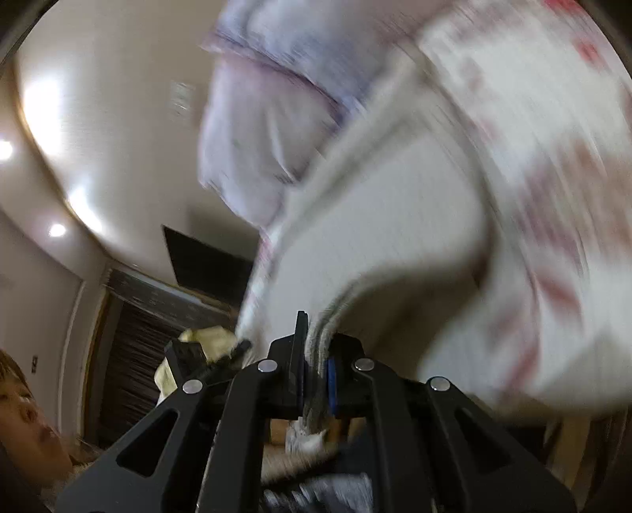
how far the dark doorway near (134, 347) from the point at (230, 156)
Answer in centimetres. Roughly is fine. Not visible? Then just say 'None'. 309
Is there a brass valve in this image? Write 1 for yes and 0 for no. 0
